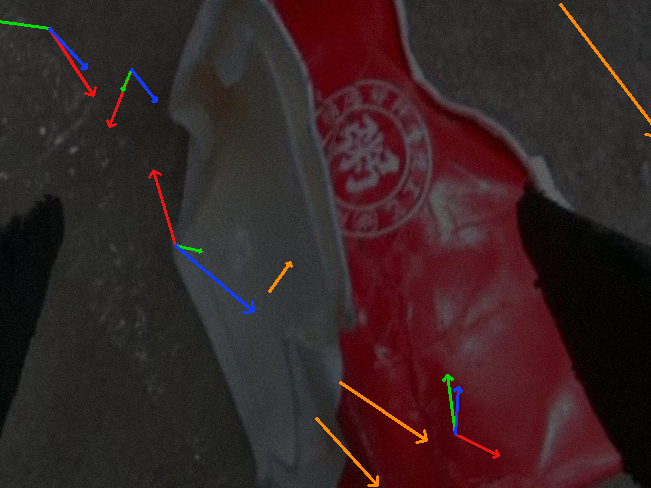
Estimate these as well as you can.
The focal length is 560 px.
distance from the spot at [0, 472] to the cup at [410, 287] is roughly one hundred twenty-eight millimetres
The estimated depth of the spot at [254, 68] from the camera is one hundred thirty-six millimetres.
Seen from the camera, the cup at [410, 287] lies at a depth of one hundred fifty millimetres.
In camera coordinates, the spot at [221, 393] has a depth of one hundred seventy-three millimetres.
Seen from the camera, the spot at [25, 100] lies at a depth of one hundred ninety-nine millimetres.
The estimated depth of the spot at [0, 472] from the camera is one hundred sixty millimetres.
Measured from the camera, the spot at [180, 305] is one hundred eighty millimetres away.
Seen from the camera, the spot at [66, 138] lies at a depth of one hundred ninety-six millimetres.
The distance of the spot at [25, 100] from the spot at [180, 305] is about eighty-nine millimetres.
